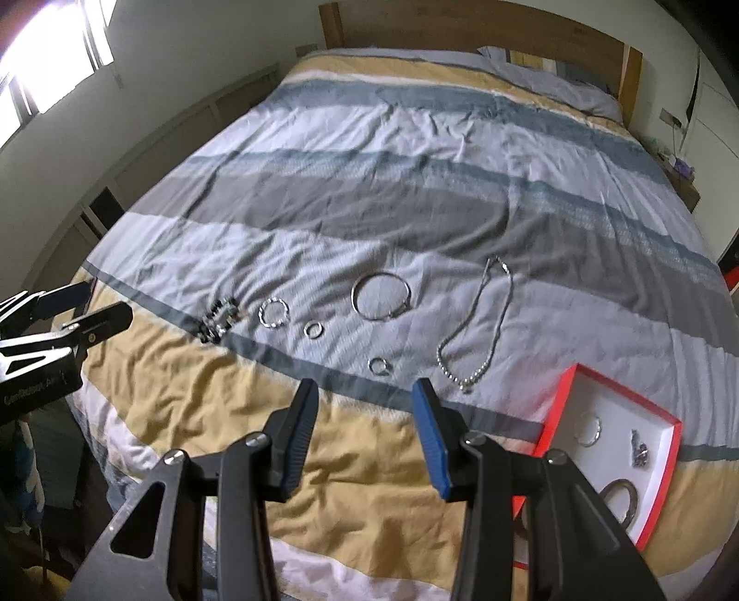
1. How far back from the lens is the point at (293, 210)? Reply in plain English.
It's about 44.2 centimeters away.
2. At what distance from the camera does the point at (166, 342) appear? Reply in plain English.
The point at (166, 342) sits about 33.6 centimeters away.
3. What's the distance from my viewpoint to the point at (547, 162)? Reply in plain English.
47.6 centimeters from the camera.
